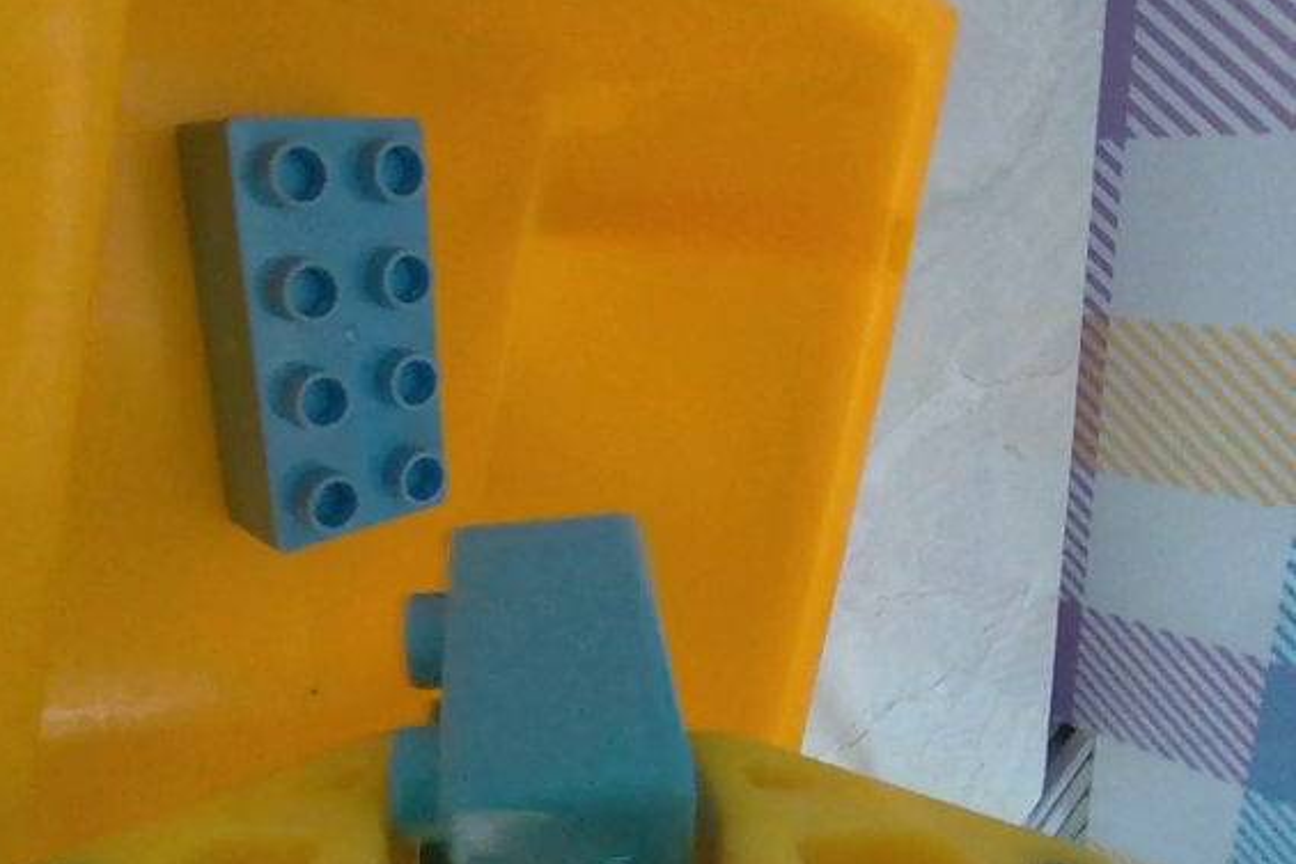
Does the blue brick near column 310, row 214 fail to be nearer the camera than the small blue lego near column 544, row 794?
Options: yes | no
yes
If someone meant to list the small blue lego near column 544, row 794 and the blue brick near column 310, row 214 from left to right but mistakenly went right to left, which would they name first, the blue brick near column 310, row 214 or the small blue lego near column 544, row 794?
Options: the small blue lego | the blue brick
the small blue lego
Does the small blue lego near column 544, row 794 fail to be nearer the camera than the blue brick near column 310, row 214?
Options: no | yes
no
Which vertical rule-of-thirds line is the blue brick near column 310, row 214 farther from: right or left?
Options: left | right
right
